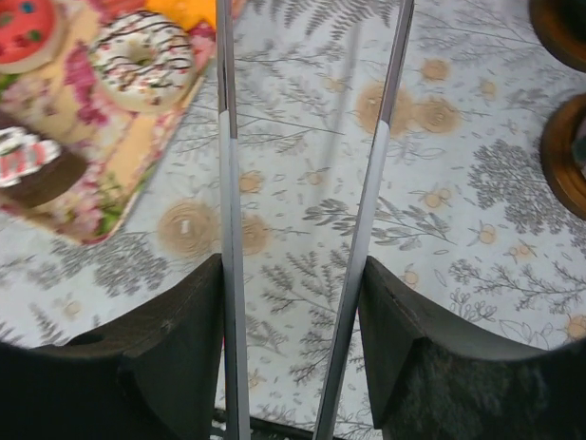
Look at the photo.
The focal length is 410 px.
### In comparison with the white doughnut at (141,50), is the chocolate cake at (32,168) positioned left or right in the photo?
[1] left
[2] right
1

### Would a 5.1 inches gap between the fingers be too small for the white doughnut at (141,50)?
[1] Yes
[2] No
2

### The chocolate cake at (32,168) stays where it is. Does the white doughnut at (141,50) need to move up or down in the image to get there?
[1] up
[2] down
2

